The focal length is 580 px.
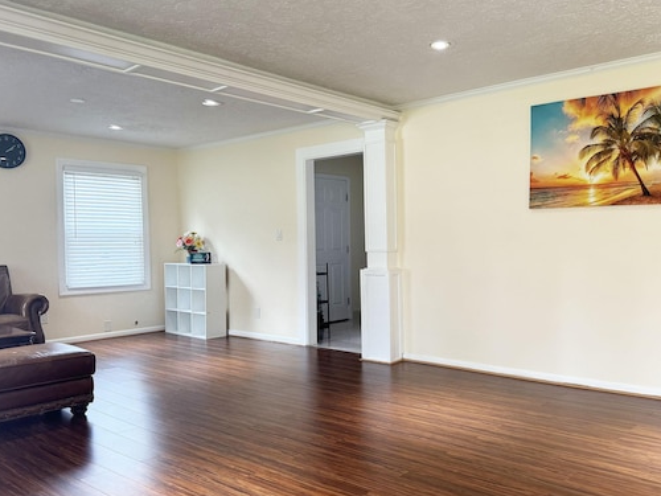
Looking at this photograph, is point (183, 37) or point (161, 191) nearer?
point (183, 37)

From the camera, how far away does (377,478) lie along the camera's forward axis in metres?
2.85

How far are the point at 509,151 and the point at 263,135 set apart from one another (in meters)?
3.09

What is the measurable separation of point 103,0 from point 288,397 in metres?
2.87

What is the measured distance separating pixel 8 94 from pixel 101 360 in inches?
103

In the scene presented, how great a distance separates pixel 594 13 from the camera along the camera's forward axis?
3.30m

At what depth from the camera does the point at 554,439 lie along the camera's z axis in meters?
3.33

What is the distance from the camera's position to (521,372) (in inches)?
189

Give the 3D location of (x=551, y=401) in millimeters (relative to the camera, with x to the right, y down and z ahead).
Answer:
(1588, 1099, 4093)

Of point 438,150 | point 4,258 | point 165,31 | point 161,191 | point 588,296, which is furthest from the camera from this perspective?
point 161,191

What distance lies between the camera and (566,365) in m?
4.56

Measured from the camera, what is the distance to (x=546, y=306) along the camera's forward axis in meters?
4.66

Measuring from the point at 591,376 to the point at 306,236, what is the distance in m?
3.29

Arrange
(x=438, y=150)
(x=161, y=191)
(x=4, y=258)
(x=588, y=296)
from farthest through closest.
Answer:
(x=161, y=191), (x=4, y=258), (x=438, y=150), (x=588, y=296)

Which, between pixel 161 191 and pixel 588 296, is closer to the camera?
pixel 588 296

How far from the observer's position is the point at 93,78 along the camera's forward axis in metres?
4.47

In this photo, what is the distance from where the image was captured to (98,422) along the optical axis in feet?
12.8

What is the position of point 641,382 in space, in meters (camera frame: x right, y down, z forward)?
(2.30, 0.99, 4.20)

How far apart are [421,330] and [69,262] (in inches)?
169

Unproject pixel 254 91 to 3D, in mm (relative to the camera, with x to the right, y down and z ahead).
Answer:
(-569, -1171, 4421)

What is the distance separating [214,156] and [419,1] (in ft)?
15.8

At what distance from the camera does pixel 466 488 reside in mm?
2712

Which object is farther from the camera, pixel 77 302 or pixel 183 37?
pixel 77 302
